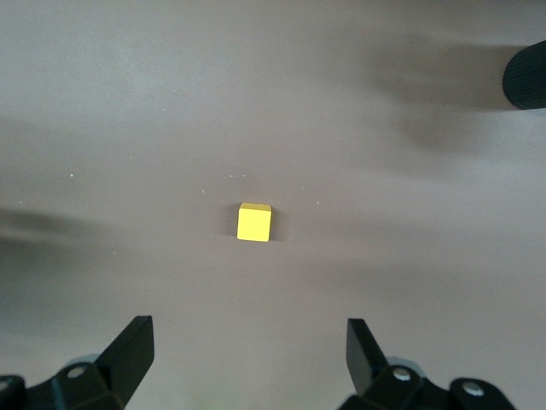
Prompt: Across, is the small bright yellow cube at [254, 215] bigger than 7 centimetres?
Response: No.

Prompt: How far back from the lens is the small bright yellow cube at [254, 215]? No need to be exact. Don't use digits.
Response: Fifty-two centimetres.

